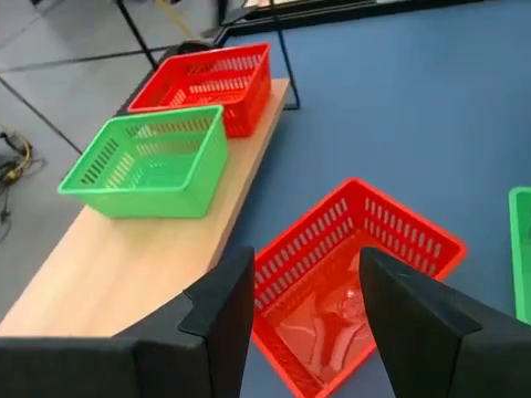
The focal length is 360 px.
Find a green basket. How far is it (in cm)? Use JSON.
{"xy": [149, 167], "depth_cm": 43.2}
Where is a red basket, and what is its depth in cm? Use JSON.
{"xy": [313, 338], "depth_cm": 29.2}
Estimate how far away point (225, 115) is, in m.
0.38
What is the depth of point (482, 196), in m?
0.33
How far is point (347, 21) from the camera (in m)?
0.63
